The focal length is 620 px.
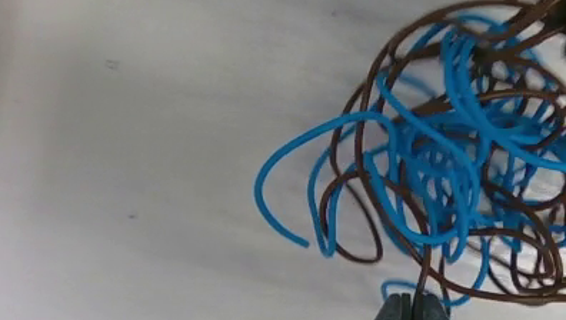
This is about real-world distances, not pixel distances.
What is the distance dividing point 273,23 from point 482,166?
0.07 metres

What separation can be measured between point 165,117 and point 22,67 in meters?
0.04

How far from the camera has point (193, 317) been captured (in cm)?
20.2

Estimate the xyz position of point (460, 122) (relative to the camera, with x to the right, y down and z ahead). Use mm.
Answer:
(46, -10, 155)

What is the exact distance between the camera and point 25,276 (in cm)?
20.5

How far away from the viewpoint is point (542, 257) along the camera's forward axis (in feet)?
0.56

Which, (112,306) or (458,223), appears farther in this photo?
(112,306)

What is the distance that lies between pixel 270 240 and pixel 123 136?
0.169 ft

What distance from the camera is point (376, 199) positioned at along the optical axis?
0.563 feet

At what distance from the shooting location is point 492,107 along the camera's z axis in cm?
15.9

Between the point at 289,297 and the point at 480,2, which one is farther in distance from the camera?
the point at 289,297

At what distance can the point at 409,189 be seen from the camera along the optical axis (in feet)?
0.53

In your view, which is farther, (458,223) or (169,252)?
(169,252)

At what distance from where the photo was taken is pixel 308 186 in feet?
0.62

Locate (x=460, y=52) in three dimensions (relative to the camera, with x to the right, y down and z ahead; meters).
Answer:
(0.045, -0.028, 0.156)

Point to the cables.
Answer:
[478,169]

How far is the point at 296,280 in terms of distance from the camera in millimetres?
196

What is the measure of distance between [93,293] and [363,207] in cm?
8.8
